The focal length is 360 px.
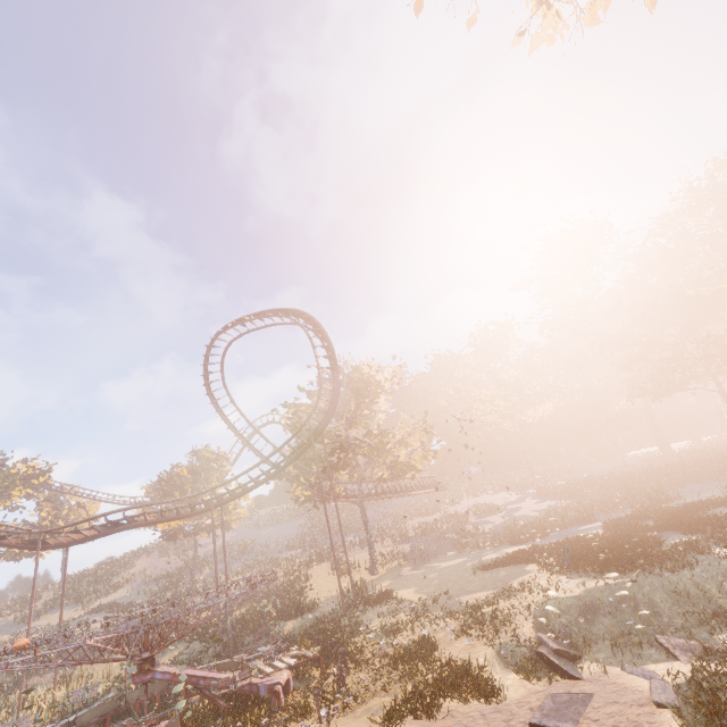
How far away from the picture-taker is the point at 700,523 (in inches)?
688

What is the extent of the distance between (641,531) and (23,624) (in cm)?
6493

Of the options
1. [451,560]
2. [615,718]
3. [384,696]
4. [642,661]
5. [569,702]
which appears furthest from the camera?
[451,560]

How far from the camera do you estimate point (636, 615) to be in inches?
459

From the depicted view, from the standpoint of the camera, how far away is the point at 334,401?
86.8ft

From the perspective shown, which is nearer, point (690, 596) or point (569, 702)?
point (569, 702)

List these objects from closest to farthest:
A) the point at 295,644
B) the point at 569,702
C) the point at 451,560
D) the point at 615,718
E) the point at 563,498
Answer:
the point at 615,718 < the point at 569,702 < the point at 295,644 < the point at 451,560 < the point at 563,498

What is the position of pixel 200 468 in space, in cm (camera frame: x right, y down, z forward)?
(-2004, 1292, 4469)

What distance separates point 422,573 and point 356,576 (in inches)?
296

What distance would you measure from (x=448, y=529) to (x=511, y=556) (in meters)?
19.2

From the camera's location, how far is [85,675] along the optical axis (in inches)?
1050

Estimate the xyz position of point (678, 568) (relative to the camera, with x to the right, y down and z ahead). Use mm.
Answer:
(11124, 7236, 12828)

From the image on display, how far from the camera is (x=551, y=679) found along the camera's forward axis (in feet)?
32.1

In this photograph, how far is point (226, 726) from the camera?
1153 centimetres

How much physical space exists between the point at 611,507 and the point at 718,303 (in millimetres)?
30995

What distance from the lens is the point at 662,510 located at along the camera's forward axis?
2581cm

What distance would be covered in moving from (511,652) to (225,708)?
10.1m

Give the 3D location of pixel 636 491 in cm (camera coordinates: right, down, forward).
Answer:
(2781, 1301, 3700)

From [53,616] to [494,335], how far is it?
7143cm

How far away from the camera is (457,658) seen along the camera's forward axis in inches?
472

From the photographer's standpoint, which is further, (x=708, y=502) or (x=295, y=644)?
(x=708, y=502)

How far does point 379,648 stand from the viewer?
1530 centimetres

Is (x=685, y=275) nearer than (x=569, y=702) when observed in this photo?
No
